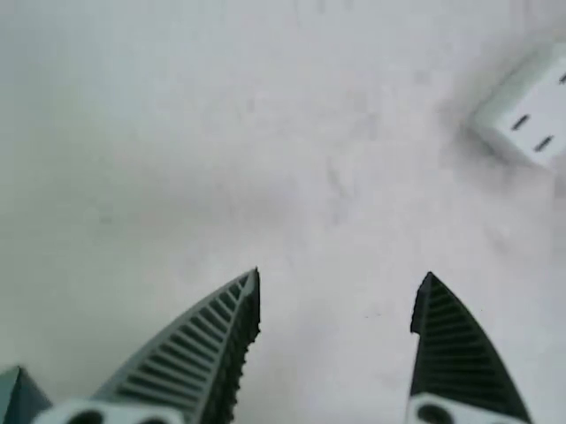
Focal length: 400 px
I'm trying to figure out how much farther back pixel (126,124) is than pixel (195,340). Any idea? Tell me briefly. Around 93 mm deeper.
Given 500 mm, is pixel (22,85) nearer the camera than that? Yes
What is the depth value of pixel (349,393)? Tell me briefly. Roughly 206 mm.
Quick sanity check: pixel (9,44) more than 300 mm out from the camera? No
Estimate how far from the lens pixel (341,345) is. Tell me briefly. 201 mm.
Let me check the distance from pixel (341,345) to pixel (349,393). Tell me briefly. ~27 mm
